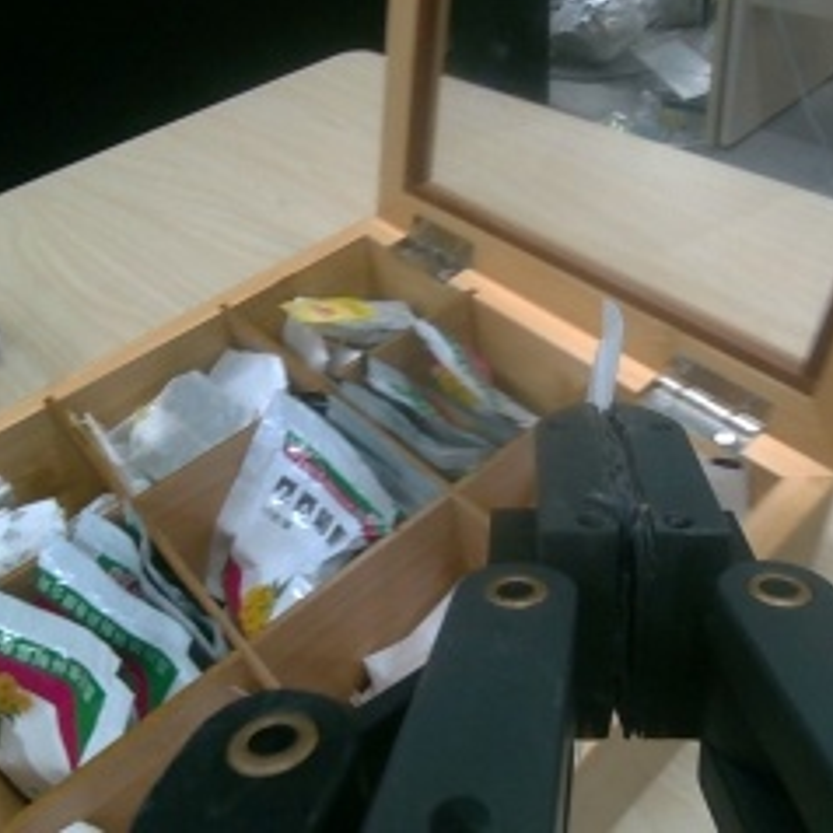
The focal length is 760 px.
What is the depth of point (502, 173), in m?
0.30
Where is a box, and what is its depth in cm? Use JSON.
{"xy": [771, 341], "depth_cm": 22.9}
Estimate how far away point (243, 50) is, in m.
1.06
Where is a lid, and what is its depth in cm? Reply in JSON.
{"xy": [775, 281], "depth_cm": 23.2}
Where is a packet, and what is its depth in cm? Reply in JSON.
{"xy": [43, 694], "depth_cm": 20.0}
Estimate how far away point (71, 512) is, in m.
0.28
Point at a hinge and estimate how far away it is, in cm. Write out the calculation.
Location: (719, 411)
Opposite edges: (659, 376), (759, 433)
Span in the image = sqrt((759 - 659)**2 + (433 - 376)**2) = 115 px
Actual span ~ 3.8 cm
Distance = focal length * actual span / span in the image = 760 * 3.8 / 115 = 25.1 cm
